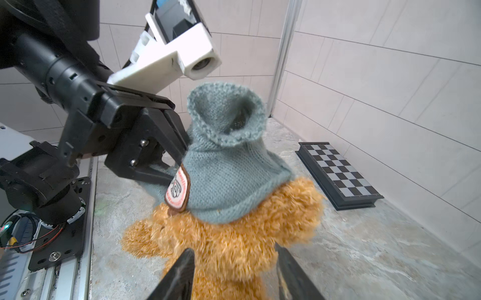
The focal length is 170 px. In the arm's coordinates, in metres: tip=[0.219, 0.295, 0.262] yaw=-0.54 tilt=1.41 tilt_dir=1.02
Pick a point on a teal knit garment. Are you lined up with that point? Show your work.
Teal knit garment: pixel (236, 172)
Where the gripper would land, going straight down: below the picture
Offset right in the picture ~ 0.001 m
Offset up in the picture ~ 0.040 m
Picture right, in the arm's axes = (cos(yaw), sin(yaw)) = (cos(-0.54), sin(-0.54)) = (0.858, -0.514)
Picture up, in the arm's axes = (-sin(yaw), cos(yaw)) = (0.514, 0.858)
Move = offset right * picture right + offset up * picture up = 0.001 * (0.858, -0.514) + 0.040 * (0.514, 0.858) = (0.021, 0.034) m
New position = tip + move = (0.219, 0.295) + (0.021, 0.034) = (0.240, 0.329) m
Distance to move = sqrt(0.021**2 + 0.034**2) = 0.040 m
Lined up (within 0.02 m)? 0.040 >= 0.02, so no
